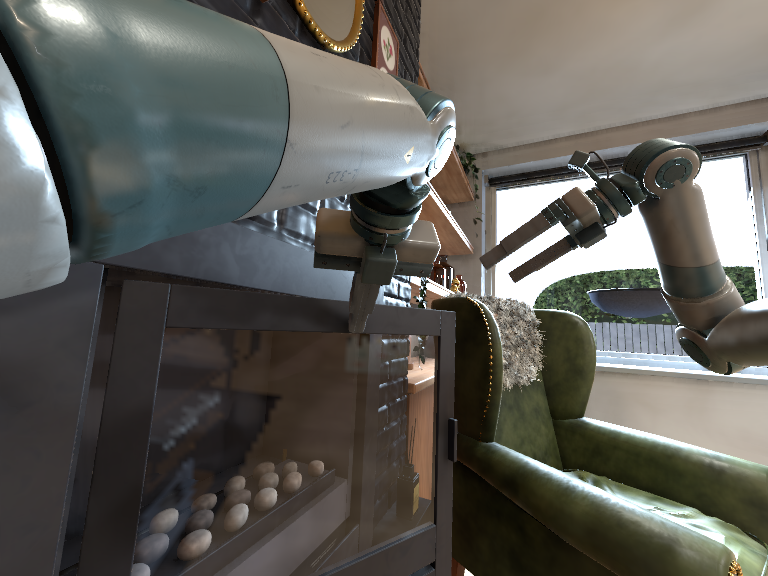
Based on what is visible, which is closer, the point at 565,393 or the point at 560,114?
the point at 565,393

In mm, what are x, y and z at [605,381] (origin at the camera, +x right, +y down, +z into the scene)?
(1395, 589, 1936)

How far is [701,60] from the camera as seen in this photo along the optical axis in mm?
1578

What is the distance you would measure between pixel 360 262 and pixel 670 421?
236.8cm

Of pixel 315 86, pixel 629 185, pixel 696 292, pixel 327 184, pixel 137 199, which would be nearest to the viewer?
pixel 137 199

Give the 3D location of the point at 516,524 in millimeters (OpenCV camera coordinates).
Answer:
(356, 636, 826)

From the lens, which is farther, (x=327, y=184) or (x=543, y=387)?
(x=543, y=387)

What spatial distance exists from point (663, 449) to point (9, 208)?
1.532 meters

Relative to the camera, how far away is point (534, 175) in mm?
2395

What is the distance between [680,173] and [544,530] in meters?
0.836

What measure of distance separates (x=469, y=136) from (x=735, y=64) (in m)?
1.371

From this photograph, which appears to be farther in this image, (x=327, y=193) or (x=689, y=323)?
(x=689, y=323)

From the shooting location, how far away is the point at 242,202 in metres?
0.113

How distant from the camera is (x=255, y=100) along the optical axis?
9.9 centimetres

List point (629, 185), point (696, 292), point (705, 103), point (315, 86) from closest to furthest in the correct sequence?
point (315, 86) < point (629, 185) < point (696, 292) < point (705, 103)

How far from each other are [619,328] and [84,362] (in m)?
9.633

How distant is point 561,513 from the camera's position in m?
0.692

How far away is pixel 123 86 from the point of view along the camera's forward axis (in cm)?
6.9

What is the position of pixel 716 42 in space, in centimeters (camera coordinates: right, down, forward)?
(160.0, -118.1, 147.9)

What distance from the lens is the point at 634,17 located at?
1382 mm

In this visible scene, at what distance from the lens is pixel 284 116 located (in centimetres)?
11.0

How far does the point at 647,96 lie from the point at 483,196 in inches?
42.91

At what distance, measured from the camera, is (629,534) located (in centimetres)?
59.9
